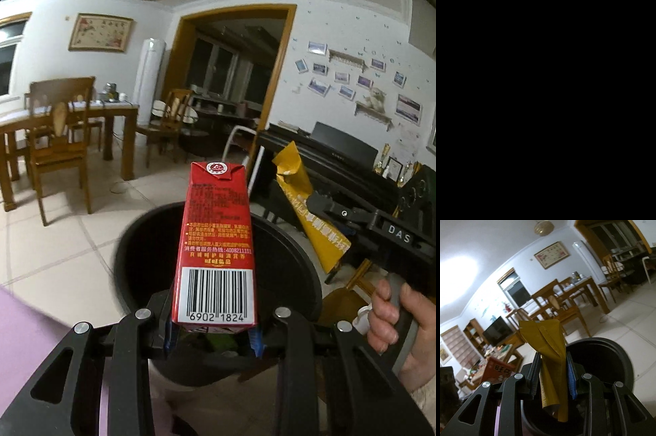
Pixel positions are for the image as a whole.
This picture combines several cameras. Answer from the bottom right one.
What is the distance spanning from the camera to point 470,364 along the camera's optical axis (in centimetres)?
317.6

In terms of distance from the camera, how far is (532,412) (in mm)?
214

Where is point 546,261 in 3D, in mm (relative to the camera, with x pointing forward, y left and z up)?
(3092, 78, 2207)

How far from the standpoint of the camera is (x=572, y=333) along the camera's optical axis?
210.4cm

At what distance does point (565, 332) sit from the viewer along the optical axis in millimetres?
2253

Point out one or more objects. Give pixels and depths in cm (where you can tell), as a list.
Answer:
- crumpled wrapper [550, 353]: 12.3 cm
- carton [497, 371]
- bin [620, 358]

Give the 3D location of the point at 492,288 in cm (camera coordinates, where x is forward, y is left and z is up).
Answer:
(342.6, 207.2, 146.1)

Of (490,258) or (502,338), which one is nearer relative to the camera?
(490,258)

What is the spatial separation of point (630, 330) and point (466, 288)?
4765 mm

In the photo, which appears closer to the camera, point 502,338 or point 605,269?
point 605,269

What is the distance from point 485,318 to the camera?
3801 mm

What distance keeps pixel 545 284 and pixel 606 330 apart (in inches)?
102.72

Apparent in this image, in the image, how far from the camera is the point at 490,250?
2.312 meters

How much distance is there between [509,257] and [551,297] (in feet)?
9.677

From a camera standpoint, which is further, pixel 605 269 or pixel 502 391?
pixel 605 269

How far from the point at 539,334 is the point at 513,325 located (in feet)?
11.427

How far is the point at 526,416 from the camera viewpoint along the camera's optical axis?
189 mm

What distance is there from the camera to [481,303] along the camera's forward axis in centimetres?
360.3
